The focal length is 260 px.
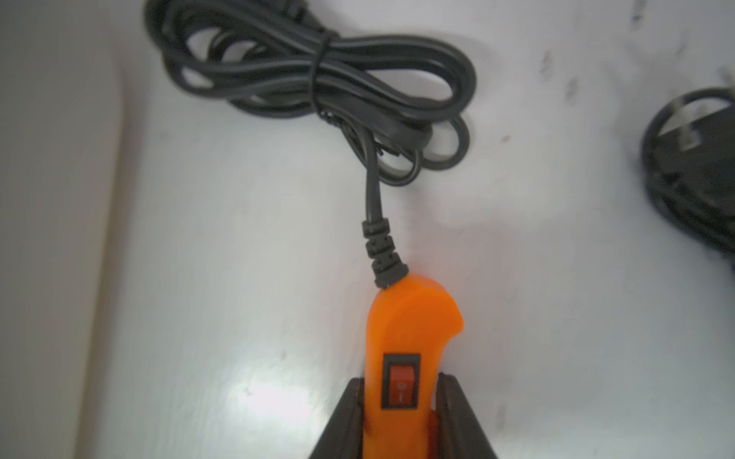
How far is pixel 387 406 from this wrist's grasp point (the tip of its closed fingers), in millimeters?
23

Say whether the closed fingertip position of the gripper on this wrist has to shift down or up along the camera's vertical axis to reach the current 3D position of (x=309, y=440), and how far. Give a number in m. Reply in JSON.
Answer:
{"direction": "down", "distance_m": 0.024}

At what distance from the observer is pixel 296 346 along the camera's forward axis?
3.86 inches

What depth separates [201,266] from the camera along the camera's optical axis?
0.10 meters

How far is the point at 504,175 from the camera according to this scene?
9.7 cm

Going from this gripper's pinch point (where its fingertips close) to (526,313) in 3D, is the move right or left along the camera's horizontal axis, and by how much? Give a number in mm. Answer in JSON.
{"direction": "right", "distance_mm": 54}

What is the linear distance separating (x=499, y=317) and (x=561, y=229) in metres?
0.04

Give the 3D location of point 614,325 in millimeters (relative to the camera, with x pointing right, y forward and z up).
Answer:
(93, 99, -33)

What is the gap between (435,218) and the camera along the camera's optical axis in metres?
0.10

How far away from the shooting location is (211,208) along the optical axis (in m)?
0.10

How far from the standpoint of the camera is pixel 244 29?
8.5 centimetres

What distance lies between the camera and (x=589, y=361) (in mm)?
99

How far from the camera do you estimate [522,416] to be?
100mm

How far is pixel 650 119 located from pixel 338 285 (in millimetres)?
130

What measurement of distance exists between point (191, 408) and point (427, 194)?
11.7 cm

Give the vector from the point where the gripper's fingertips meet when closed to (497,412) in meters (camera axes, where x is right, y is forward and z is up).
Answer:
(0.044, 0.005, -0.014)

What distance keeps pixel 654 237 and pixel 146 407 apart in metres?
0.20

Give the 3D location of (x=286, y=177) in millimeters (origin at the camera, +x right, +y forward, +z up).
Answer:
(-31, 95, 19)

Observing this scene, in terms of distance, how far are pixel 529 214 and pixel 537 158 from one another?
0.064 feet

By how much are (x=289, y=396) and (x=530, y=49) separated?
0.15 metres

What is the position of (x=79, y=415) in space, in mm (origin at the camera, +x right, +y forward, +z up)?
(-107, 94, -62)

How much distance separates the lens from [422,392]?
0.07m
